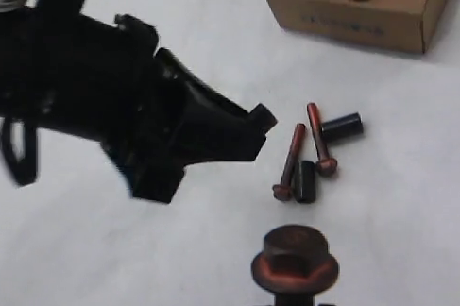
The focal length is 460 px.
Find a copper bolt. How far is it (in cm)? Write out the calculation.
Position in the image: (282, 191)
Opposite edges: (280, 200), (297, 125)
Size in the image = √((297 − 280)² + (200 − 125)²) = 77 px
Actual size ≈ 7.0 cm
Distance = focal length × actual size / size in the image = 460 × 7.0 / 77 = 41.8 cm
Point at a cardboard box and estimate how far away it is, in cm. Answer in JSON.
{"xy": [396, 19], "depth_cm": 36.7}
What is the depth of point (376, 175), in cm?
38.1
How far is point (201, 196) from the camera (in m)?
0.423
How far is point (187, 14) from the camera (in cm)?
49.6
